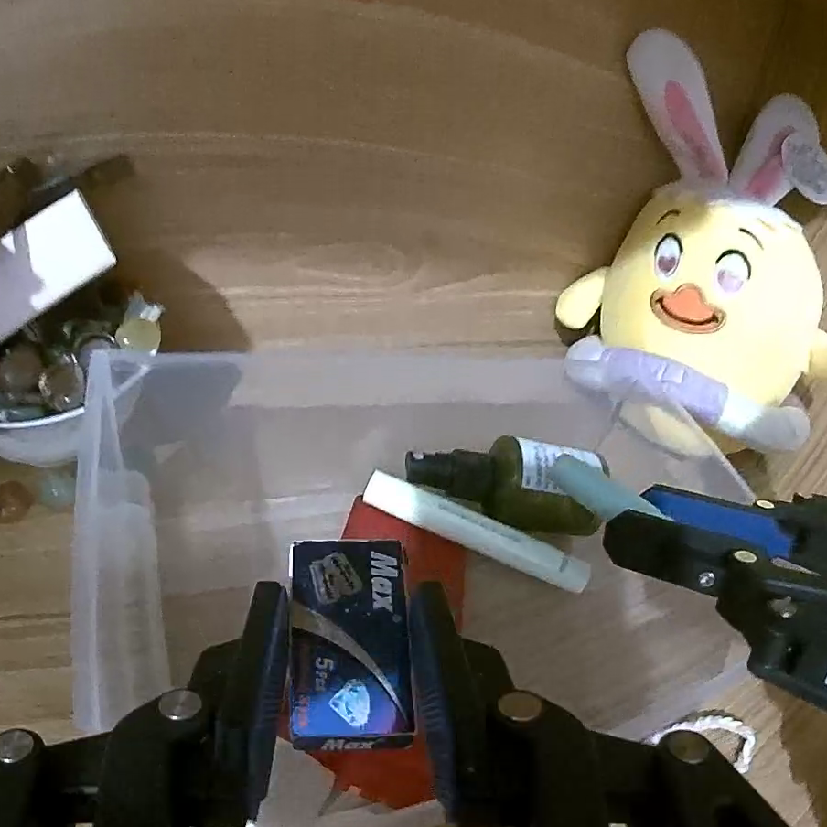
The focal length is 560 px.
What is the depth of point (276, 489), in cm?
24.8
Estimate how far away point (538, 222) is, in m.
0.331
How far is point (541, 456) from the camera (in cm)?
23.8
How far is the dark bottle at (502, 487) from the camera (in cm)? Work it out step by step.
Actual size ≈ 3.7 cm
Edges: (496, 518), (513, 436)
Size in pixels = √((513 − 496)² + (518 − 436)²) = 84 px
Distance = focal length × actual size ÷ size in pixels = 560 × 3.7 ÷ 84 = 24.7 cm
